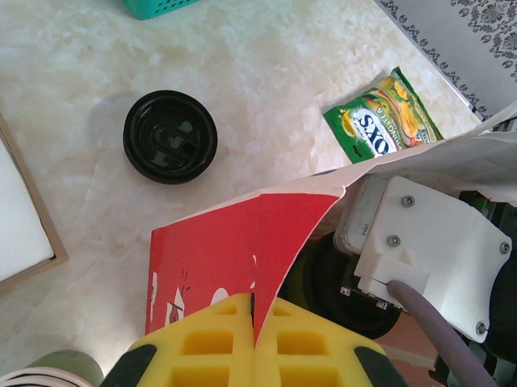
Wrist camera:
[request] Which way does the green snack packet near (386, 120) slide in the picture if it's pulled toward the black lid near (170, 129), right or left?
[reply] left
[request] Gripper yanks the black lid sideways, camera view: which way does it go, left or right?
[reply] right
